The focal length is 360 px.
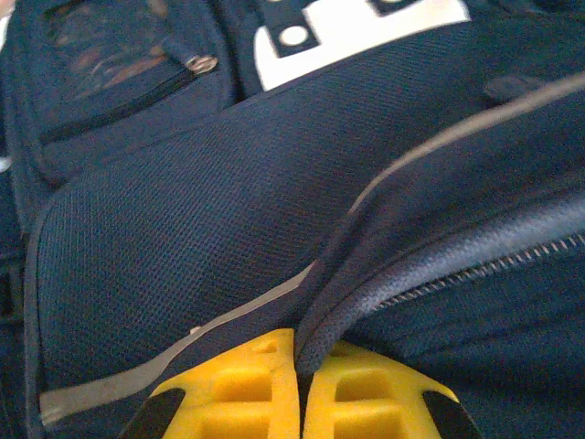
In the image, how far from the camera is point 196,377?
6.8cm

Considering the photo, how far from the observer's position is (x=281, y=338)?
86 mm

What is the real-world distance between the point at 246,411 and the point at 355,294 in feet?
0.100

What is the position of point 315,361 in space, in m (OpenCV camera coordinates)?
(0.005, 0.027, 0.070)

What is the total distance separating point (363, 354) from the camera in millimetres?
79

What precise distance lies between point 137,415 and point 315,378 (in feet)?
0.103

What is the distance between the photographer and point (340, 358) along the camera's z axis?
75 millimetres

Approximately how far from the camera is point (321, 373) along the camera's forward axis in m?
0.070

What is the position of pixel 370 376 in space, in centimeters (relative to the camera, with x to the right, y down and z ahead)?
(1.6, 3.1, 7.1)

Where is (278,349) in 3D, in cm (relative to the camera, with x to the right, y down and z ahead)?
(-0.3, 2.9, 8.1)

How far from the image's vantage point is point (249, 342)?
8.5cm

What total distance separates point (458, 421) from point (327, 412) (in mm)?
20

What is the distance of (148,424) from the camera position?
55 mm

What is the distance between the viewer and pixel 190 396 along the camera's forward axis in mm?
62

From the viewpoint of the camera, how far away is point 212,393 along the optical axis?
0.065 meters
